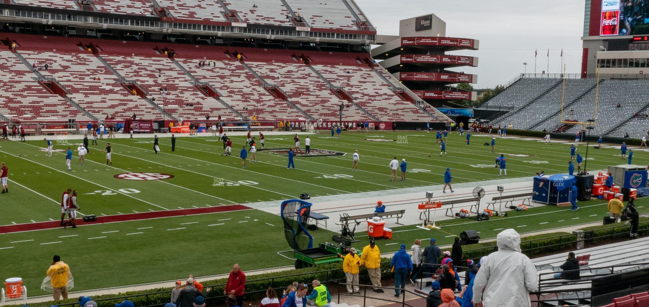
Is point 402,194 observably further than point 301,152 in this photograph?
No

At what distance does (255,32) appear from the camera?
7934 centimetres

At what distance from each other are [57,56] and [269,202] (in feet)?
162

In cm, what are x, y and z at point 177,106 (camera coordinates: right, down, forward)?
(-1479, -468, 6091)

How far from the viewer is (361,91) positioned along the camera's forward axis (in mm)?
77638

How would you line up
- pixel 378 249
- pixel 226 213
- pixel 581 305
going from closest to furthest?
pixel 581 305 → pixel 378 249 → pixel 226 213

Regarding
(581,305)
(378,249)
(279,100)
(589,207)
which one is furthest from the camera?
(279,100)

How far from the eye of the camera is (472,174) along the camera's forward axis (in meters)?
34.3

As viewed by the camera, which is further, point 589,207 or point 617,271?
point 589,207

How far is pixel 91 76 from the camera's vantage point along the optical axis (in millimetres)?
61978

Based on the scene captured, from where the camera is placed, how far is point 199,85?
222 feet

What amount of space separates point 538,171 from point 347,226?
20.6 m

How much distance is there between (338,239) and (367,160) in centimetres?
2147

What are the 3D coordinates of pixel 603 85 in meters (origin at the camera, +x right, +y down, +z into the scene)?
(34.10, -8.38, 76.06)

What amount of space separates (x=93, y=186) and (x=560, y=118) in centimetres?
5741

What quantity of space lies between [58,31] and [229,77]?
66.5 ft

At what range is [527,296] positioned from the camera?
19.5ft

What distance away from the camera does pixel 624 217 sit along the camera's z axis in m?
22.5

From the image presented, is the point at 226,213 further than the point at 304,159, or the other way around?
the point at 304,159

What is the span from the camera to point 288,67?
259 ft

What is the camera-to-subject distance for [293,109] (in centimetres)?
6790

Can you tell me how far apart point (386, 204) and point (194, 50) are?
57335mm

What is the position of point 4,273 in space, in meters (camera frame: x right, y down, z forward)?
(-7.65, 2.87, 14.41)
